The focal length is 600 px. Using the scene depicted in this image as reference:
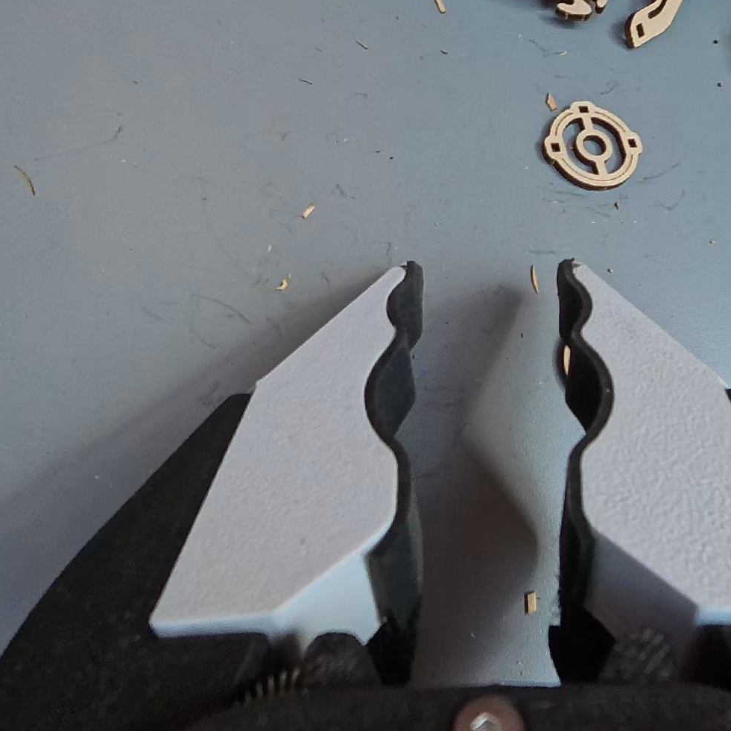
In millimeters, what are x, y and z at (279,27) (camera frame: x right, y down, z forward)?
(-22, -101, 179)

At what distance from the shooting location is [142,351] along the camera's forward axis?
15.5cm

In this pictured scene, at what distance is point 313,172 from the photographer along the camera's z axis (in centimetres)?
16.8

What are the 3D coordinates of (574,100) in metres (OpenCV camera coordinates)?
(0.068, -0.086, 0.176)

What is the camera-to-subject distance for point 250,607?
7.1 cm

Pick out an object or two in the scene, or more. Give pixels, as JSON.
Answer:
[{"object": "ring disc", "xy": [592, 147]}]

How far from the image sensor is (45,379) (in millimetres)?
153

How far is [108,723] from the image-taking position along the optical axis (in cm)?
6.4

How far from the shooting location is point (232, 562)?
0.249 feet

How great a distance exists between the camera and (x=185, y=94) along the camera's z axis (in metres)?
0.17

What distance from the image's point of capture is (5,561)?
5.66 inches
